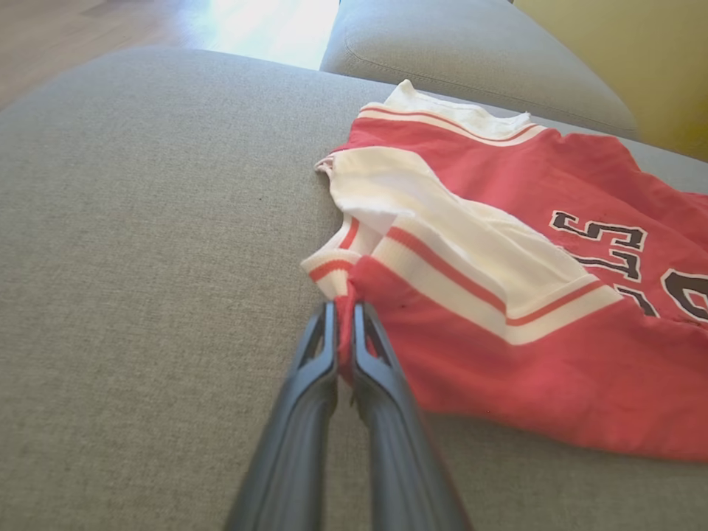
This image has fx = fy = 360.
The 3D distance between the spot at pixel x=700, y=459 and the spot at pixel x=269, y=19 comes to 2097 millimetres.
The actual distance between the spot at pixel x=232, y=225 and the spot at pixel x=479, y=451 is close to 158 millimetres.
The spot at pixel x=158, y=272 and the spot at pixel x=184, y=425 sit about 72 millimetres from each other.
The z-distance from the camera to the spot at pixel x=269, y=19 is 1733 millimetres.
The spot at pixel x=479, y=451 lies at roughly 144 millimetres from the camera.
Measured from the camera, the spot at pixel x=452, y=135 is 276 millimetres away.
